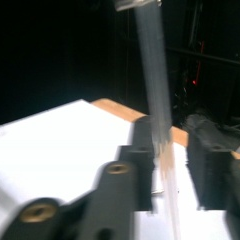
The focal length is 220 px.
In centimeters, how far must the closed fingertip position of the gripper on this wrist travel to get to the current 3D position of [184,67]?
184.5

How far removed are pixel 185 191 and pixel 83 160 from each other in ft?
0.727

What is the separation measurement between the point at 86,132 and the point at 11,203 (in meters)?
0.240

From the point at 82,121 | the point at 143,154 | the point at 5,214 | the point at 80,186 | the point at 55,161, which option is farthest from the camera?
the point at 82,121

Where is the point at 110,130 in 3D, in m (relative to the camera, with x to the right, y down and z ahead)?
(-0.023, 0.028, 0.588)

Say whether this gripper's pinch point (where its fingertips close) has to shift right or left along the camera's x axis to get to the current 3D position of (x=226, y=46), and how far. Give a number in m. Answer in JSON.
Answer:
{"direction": "right", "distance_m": 0.824}

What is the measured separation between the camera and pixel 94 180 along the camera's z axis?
0.428m

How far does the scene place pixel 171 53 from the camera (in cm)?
120.3

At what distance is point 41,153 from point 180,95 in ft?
5.116

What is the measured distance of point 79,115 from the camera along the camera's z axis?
0.659 metres

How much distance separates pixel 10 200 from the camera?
15.35 inches

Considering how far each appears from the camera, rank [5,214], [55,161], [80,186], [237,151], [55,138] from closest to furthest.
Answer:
[5,214]
[80,186]
[55,161]
[55,138]
[237,151]

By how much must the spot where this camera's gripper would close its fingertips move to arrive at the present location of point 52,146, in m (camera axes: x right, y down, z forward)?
(-0.176, 0.054, 0.413)

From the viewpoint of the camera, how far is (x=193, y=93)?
198.8 centimetres

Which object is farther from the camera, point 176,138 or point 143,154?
point 176,138

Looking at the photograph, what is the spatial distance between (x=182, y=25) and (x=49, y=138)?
1.533 meters

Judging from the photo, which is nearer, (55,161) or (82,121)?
(55,161)

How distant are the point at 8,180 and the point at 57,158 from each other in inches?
3.73

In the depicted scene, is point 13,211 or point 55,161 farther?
point 55,161

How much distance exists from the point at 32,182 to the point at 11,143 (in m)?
0.148

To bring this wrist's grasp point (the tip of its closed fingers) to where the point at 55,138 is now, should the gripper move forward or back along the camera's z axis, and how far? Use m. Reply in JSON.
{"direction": "forward", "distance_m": 0.443}

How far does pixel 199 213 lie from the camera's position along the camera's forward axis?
350mm

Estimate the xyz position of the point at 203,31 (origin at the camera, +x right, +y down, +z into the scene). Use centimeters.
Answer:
(71.4, -76.0, 177.4)

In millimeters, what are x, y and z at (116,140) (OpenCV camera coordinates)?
(-7, 51, 547)

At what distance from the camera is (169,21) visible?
65.04 inches

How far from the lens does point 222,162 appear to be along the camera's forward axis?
7.0 centimetres

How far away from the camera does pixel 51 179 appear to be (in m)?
0.432
